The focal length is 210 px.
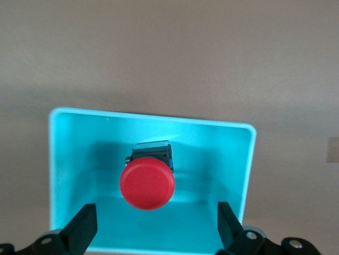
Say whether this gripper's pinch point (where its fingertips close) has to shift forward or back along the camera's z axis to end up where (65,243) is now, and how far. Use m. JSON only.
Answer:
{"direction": "back", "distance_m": 0.054}

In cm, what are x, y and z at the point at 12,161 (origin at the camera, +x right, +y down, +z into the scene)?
(-16.9, 3.3, 21.7)

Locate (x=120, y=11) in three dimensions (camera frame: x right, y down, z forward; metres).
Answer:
(-0.049, -0.113, 0.196)

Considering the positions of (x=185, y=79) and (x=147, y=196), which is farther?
(x=185, y=79)

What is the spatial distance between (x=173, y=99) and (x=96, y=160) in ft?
0.342

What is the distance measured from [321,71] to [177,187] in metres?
0.194

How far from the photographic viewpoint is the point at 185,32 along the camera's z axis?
7.90 inches

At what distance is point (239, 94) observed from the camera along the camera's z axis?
21.2cm

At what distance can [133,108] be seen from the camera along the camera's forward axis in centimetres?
21.1

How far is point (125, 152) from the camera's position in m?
0.219

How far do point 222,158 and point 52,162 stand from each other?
14.9 cm

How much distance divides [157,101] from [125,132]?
0.046m

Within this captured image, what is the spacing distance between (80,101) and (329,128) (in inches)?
10.45

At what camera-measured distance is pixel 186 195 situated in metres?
0.228

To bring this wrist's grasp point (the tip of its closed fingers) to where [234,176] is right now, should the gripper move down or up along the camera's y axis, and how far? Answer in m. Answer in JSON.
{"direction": "up", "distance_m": 0.022}

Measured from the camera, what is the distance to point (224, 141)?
202 mm

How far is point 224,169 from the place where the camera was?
0.196 meters

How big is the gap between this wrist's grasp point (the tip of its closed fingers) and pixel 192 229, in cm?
5.2

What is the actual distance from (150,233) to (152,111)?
115 mm

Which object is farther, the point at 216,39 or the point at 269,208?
the point at 269,208

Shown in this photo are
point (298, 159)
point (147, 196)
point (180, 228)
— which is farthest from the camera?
point (298, 159)

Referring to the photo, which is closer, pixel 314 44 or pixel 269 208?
pixel 314 44

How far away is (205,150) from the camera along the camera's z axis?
219mm

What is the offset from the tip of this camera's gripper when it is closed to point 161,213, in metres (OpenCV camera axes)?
(0.001, 0.024, 0.047)

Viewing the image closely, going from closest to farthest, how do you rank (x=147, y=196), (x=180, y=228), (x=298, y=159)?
(x=147, y=196) < (x=180, y=228) < (x=298, y=159)

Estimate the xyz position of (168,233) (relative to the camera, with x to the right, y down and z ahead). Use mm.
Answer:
(-3, 94, 185)

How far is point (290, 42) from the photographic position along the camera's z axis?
0.205 metres
